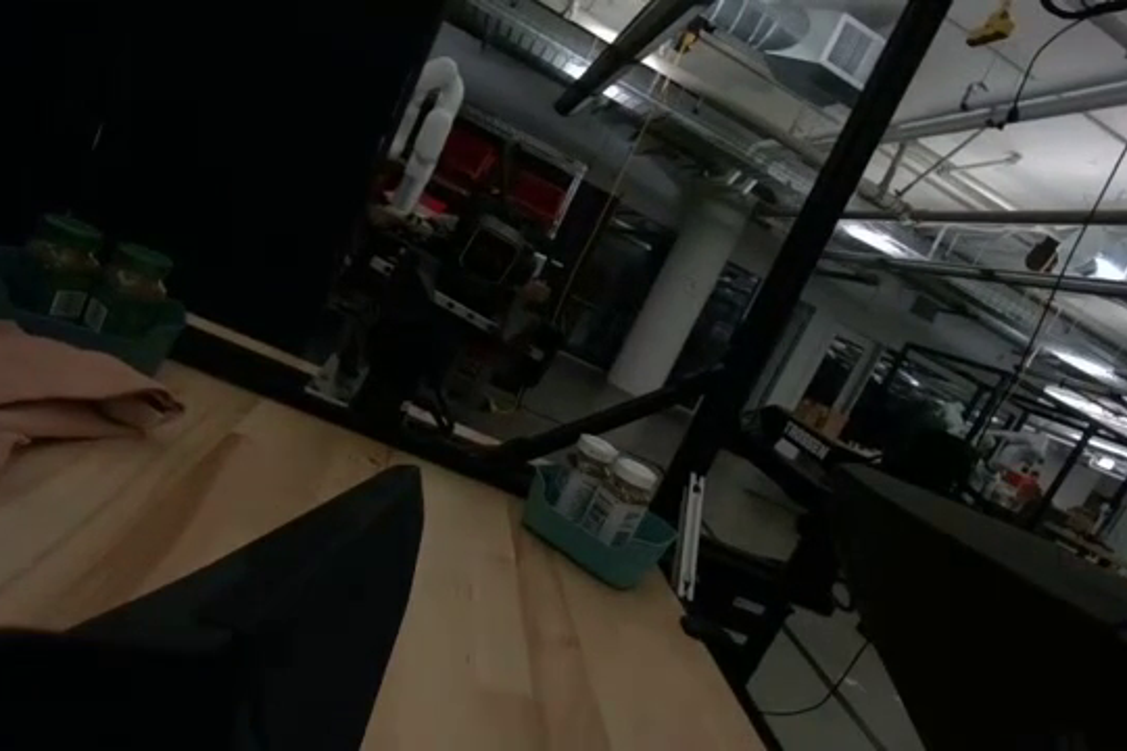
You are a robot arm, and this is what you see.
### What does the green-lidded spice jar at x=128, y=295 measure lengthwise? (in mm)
roughly 83mm

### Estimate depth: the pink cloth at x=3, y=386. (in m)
roughly 0.451m

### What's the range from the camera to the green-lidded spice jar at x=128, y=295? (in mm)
roughly 602mm

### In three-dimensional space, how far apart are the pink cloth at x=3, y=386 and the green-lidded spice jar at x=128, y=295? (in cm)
roughly 17.2cm

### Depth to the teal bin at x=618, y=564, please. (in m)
roughly 0.668m

